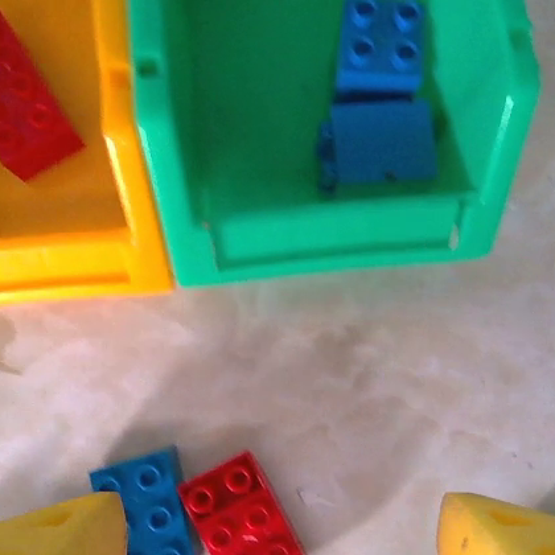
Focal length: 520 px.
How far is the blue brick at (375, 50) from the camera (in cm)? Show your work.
True span: about 3.1 cm
Endpoints: (339, 49), (423, 52)
Span in pixels = sqrt((423 - 339)^2 + (52 - 49)^2) = 84 px
Distance = focal length * true span / span in pixels = 520 * 3.1 / 84 = 19.2 cm
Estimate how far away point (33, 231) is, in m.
0.226
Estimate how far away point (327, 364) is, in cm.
22.5
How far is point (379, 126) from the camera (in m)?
0.198
